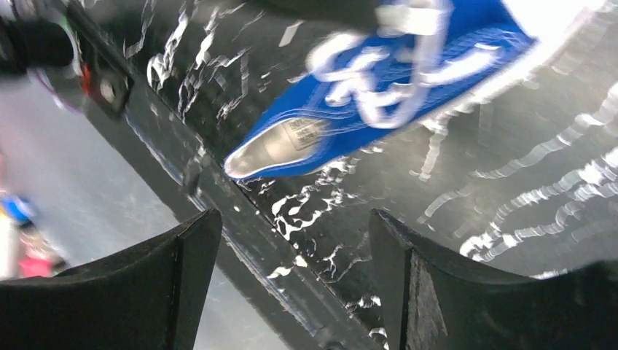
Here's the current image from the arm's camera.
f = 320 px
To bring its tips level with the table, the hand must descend 13.8 cm.
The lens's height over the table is 25.2 cm.
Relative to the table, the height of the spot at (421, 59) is 5.4 cm.
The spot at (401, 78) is 5.5 cm above the table.
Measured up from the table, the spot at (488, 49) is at 4.1 cm.
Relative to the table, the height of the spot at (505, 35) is 4.0 cm.
